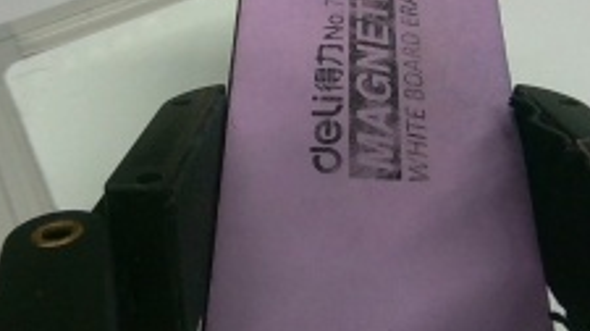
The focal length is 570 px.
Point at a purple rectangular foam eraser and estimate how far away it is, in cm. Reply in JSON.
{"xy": [378, 308], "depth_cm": 8.0}
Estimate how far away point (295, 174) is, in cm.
8.5
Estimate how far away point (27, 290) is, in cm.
5.6
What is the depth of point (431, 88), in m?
0.092
